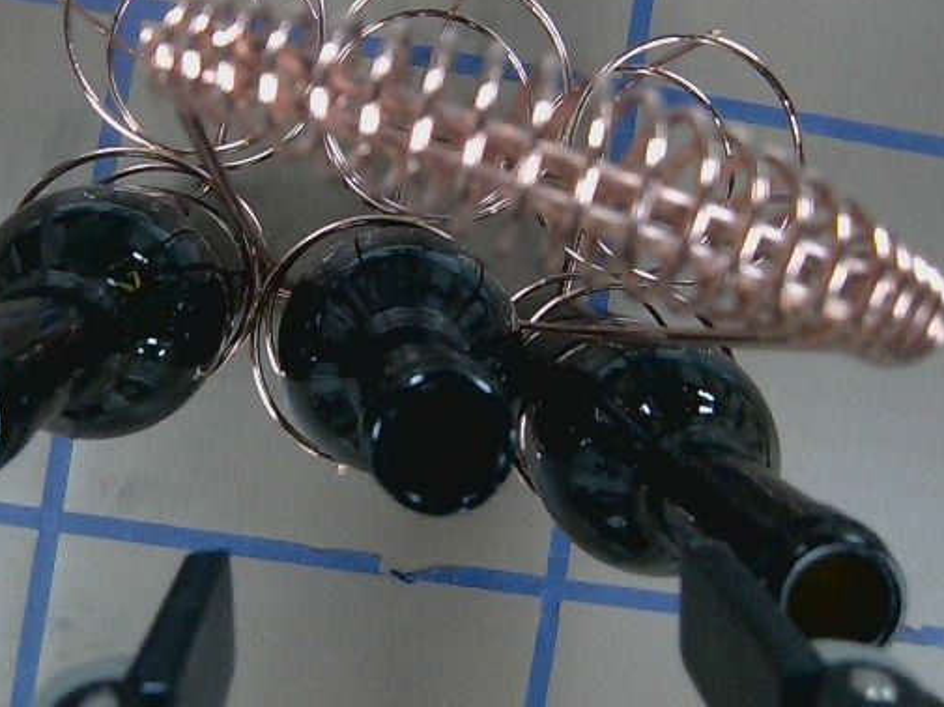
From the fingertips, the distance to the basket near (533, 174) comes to 97 mm.
